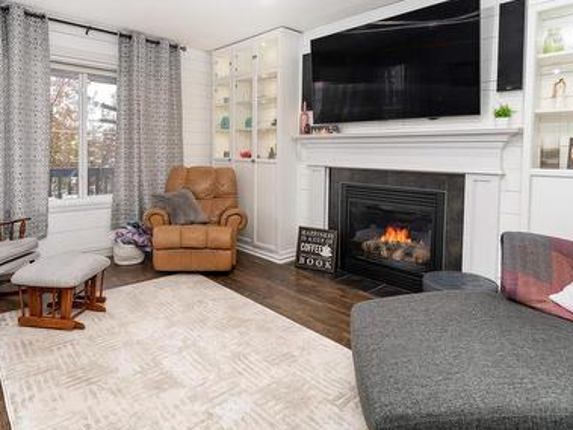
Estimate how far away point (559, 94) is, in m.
2.455
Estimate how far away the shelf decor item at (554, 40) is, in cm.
239.7
